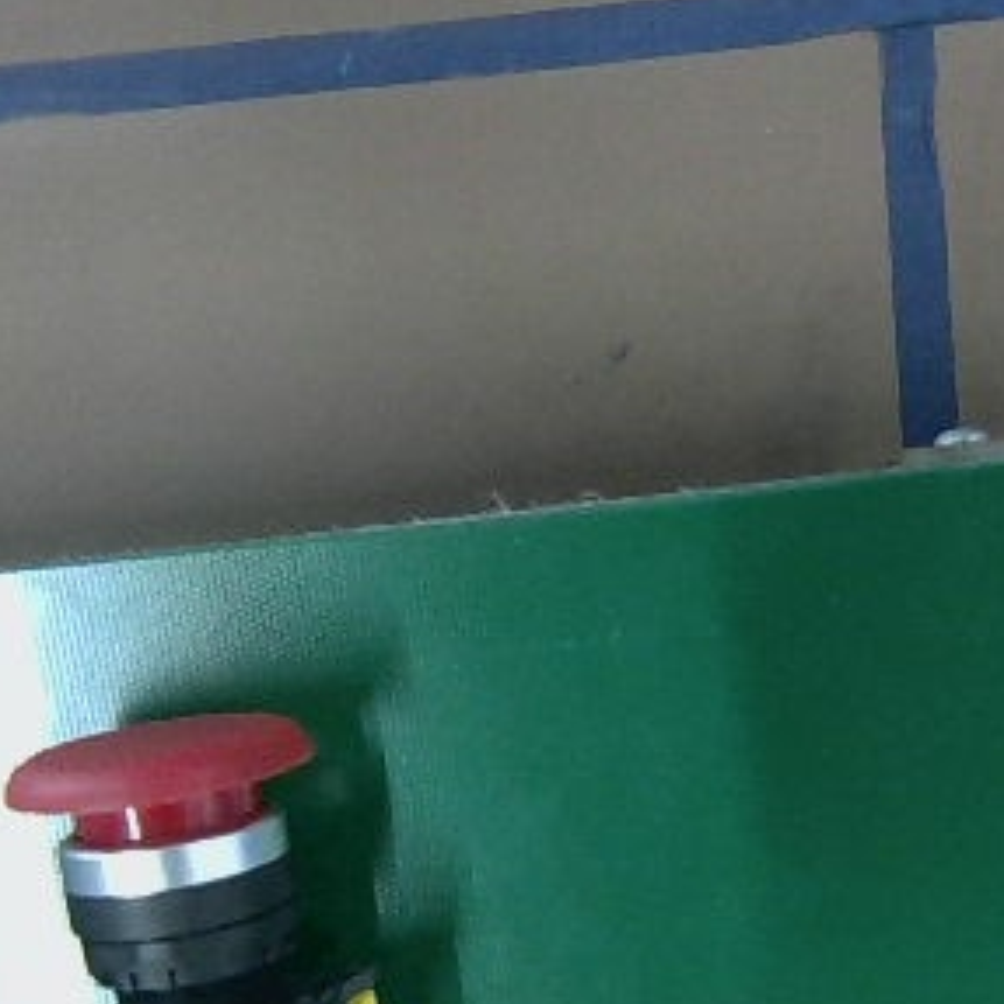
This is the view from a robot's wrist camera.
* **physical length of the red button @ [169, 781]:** 39 mm
